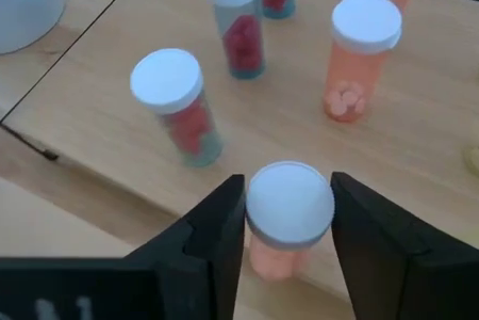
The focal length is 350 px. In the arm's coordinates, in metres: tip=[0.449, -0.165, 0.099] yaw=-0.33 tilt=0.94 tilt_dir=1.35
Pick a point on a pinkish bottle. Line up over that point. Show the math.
Pinkish bottle: pixel (283, 219)
Where the gripper would land: (287, 188)
Gap right in the image ~ 0.000 m
Gap up in the image ~ -0.016 m
Image right, in the arm's axes = (cos(yaw), sin(yaw)) = (cos(-0.33), sin(-0.33)) = (0.946, -0.324)
Image up, in the arm's axes = (-sin(yaw), cos(yaw)) = (0.324, 0.946)
Move = gap right * image right + gap up * image up = 0.000 * (0.946, -0.324) + (-0.016) * (0.324, 0.946) = (-0.005, -0.015) m
Goal = tip + move = (0.449, -0.165) + (-0.005, -0.015) = (0.444, -0.180) m
Distance to move = sqrt((-0.005)**2 + (-0.015)**2) = 0.016 m
Lined up already (within 0.02 m)? 0.016 < 0.02, so yes
